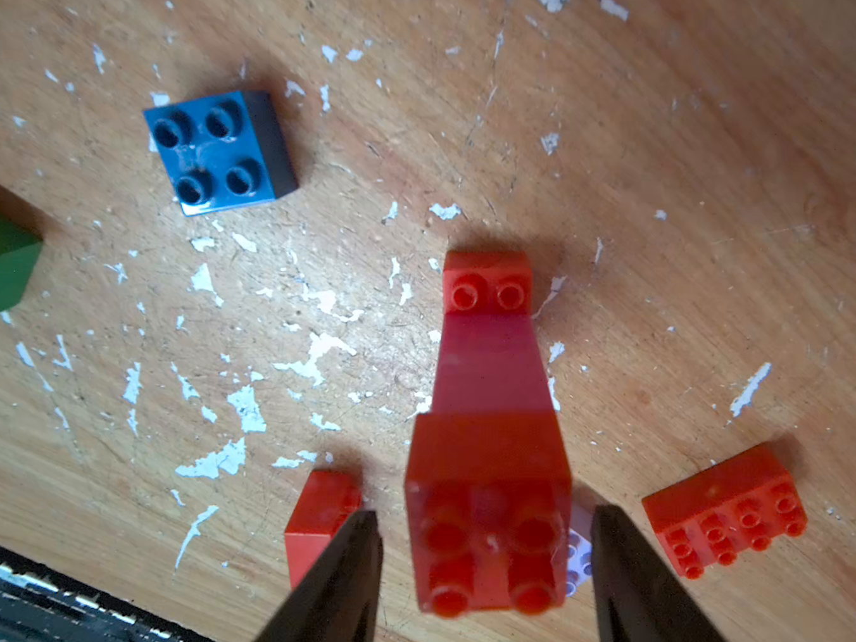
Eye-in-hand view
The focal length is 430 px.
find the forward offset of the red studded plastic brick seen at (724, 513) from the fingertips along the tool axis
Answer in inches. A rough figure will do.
About 3 in.

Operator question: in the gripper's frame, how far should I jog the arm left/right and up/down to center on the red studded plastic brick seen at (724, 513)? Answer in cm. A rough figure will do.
Move the gripper 11 cm to the right and 8 cm down.

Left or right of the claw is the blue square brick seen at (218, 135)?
Left, I think.

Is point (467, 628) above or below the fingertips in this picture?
In the picture, point (467, 628) is below the fingertips.

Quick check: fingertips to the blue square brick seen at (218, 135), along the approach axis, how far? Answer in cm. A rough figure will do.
Looks like 7 cm.

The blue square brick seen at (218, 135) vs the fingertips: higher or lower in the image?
In the image, the blue square brick seen at (218, 135) appears higher than the fingertips.

